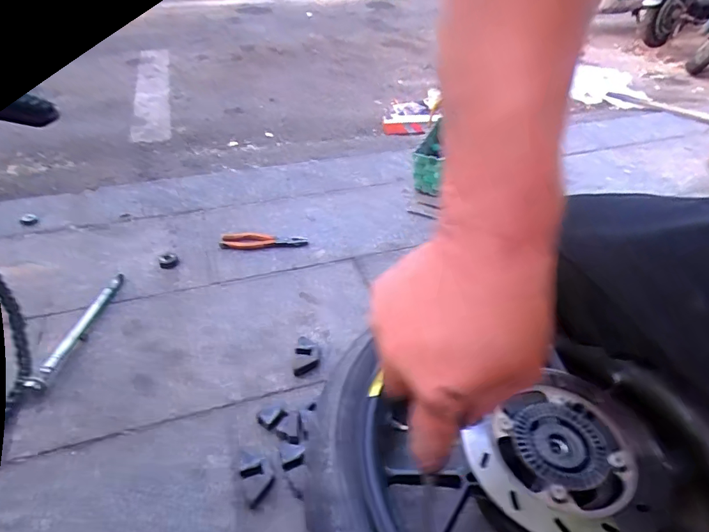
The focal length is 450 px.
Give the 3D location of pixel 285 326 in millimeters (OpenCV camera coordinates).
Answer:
(-129, 113, 842)

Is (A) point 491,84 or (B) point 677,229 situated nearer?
(A) point 491,84

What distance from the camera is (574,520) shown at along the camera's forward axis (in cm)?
45.1

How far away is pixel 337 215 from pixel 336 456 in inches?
29.15

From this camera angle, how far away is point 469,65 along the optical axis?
9.59 inches

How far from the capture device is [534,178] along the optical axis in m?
0.23

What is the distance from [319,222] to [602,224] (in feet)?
2.48

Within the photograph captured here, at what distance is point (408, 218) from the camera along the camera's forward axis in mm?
1151

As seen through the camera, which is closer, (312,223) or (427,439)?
(427,439)

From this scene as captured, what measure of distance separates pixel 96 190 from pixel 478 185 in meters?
1.26

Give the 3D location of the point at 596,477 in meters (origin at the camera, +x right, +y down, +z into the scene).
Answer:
(0.260, 0.228, 0.484)

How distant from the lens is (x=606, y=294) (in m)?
0.45

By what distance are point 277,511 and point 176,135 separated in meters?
1.70

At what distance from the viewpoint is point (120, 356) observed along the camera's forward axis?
2.561 feet

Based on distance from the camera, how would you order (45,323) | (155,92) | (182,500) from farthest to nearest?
(155,92), (45,323), (182,500)

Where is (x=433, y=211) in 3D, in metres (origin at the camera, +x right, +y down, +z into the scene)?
(0.206, -0.141, 1.174)

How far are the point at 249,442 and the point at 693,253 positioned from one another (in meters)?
0.58

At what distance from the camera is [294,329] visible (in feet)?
2.74

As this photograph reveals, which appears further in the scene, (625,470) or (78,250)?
(78,250)

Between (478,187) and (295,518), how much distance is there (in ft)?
1.67

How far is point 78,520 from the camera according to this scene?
56.8 cm

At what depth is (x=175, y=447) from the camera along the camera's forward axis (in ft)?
2.13

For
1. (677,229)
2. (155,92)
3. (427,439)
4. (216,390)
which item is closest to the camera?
(427,439)
